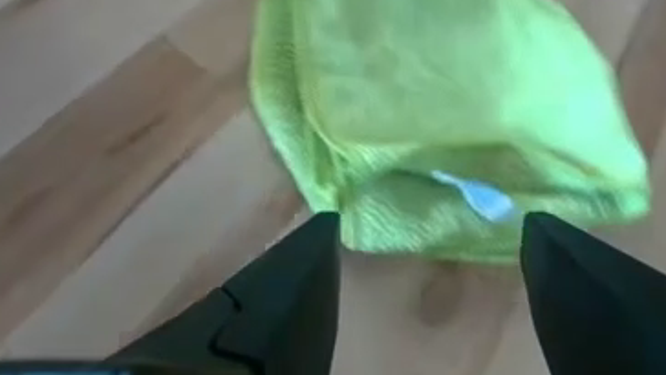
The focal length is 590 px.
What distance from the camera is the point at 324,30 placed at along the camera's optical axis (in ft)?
0.834

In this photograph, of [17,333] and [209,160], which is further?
[209,160]

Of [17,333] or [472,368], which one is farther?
[472,368]

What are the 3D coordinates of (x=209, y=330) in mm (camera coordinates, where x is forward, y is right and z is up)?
(66, -13, -15)

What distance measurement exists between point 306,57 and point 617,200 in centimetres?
15.6

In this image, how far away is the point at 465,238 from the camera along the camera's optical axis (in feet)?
0.802

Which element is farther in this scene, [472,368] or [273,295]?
[472,368]

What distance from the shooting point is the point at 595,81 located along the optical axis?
0.942 feet

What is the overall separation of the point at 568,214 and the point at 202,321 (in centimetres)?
22.5

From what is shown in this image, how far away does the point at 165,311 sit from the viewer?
0.211 metres

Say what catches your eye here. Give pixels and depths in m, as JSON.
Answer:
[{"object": "green towel", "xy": [438, 79], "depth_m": 0.263}]

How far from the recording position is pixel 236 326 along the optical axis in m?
0.067

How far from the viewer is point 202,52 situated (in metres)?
0.247

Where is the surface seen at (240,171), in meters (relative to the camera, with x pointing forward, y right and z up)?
(0.236, -0.035, 0.007)

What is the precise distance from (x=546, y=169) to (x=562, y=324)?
0.180 m

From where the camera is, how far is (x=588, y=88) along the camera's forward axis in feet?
0.931

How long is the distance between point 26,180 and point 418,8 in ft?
0.580

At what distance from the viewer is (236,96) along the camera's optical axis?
246 mm
